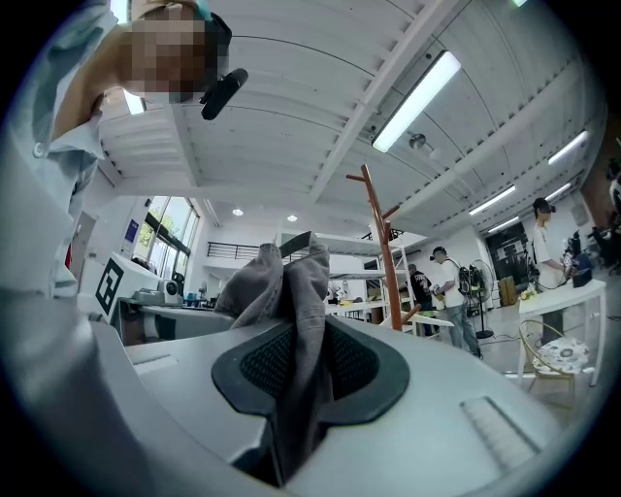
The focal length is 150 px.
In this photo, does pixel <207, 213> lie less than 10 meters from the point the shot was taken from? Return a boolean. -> true
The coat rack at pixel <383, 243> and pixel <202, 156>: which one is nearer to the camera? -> coat rack at pixel <383, 243>
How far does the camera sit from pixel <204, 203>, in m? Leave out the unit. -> 5.55
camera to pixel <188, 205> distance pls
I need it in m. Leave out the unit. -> 5.19
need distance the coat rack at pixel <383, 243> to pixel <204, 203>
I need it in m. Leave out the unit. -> 7.39
